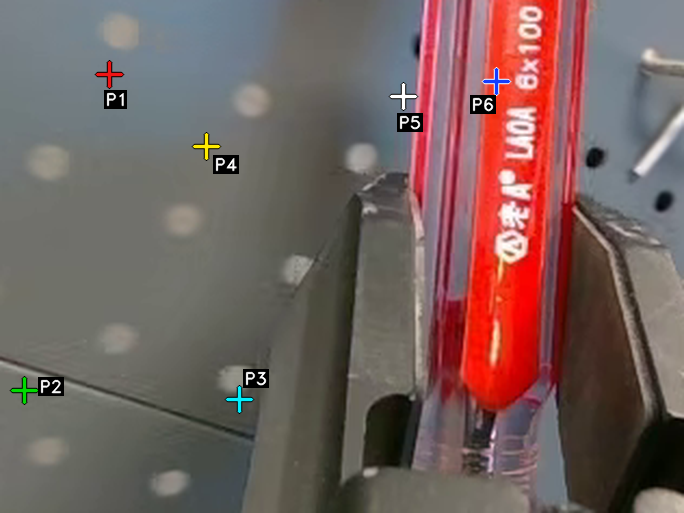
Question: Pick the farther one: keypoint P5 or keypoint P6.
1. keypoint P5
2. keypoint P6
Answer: 1.

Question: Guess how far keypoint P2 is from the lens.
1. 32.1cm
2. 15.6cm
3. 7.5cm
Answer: 2.

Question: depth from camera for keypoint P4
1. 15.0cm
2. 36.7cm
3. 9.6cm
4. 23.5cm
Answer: 1.

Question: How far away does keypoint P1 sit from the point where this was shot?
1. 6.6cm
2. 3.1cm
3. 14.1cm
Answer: 3.

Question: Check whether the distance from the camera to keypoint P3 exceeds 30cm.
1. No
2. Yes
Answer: 1.

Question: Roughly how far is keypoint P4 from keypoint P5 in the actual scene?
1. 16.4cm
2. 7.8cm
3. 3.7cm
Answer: 3.

